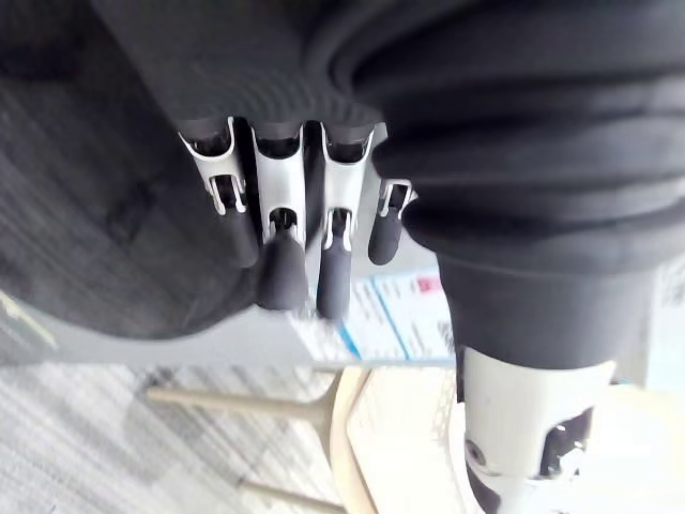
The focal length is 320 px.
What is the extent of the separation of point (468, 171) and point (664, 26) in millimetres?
27

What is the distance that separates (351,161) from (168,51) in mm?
52

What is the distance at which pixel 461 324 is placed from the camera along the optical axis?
7.4 centimetres

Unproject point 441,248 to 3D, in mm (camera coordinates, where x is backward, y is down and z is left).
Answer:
(-63, -4, -18)

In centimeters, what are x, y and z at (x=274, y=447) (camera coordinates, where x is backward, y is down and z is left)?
(-80.9, 44.8, 19.1)

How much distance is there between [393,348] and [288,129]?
0.12 m

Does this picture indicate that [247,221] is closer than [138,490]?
Yes

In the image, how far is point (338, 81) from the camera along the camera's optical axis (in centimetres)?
5.7

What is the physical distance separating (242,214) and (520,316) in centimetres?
8.8

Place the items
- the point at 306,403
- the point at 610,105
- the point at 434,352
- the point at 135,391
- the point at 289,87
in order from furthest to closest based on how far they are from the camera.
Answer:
the point at 135,391 > the point at 306,403 > the point at 434,352 > the point at 289,87 > the point at 610,105

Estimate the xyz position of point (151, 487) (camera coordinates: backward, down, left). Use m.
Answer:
(-0.584, 0.398, 0.361)

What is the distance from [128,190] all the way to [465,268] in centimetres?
19.5

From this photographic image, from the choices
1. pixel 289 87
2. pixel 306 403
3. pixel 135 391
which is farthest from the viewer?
pixel 135 391

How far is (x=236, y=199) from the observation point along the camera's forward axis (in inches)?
4.13

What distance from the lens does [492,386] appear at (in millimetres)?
74

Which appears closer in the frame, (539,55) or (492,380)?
(539,55)

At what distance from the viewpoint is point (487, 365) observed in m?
0.07

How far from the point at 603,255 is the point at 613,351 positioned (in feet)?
0.08

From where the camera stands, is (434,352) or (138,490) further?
(138,490)

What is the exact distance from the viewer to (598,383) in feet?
0.21

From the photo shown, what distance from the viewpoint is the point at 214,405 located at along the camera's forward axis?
57.8 cm

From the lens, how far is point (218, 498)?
0.68 m

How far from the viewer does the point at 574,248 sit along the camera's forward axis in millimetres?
49
